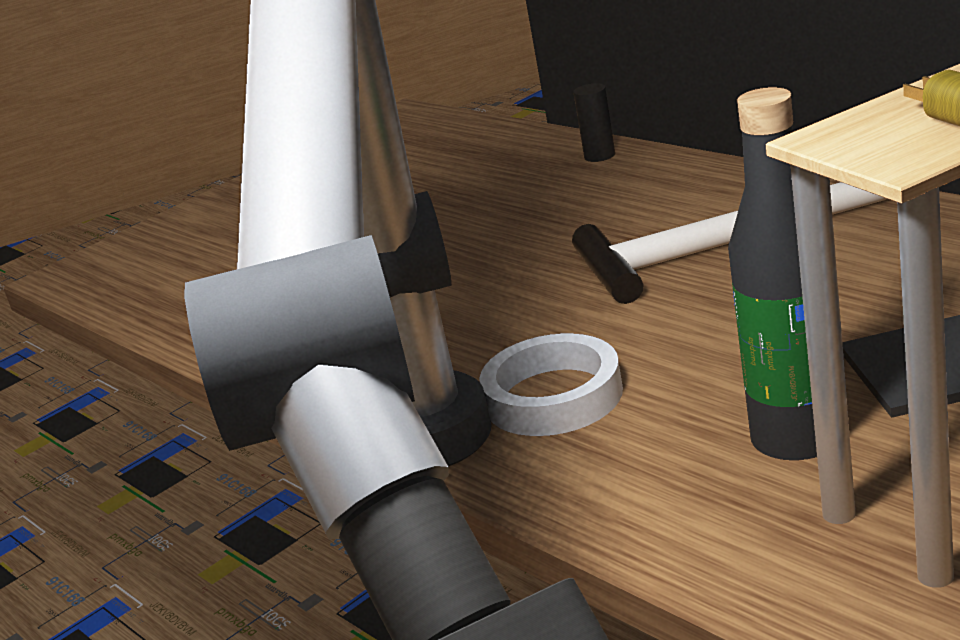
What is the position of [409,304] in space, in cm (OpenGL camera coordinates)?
(-4.6, 1.0, -89.1)

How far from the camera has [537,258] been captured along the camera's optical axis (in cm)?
119.7

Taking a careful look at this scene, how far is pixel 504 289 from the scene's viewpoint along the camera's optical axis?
115.5 cm

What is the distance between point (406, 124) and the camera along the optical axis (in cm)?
158.1

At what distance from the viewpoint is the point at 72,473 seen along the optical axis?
2.661 metres

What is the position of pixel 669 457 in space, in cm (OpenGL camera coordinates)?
(12.3, -8.9, -89.2)

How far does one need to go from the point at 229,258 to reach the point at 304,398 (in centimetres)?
87.2

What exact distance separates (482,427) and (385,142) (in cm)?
22.6

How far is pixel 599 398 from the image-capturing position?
943mm

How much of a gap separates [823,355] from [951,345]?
0.746 feet

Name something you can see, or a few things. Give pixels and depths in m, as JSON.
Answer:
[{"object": "bottle", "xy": [770, 287], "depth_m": 0.809}]

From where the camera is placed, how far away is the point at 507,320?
1.105 m

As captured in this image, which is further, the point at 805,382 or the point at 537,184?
the point at 537,184

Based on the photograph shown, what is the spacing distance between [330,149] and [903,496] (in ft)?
1.444

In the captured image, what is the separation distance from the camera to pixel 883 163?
0.650 metres

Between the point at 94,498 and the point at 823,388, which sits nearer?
the point at 823,388

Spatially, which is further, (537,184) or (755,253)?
(537,184)

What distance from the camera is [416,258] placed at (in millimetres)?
870
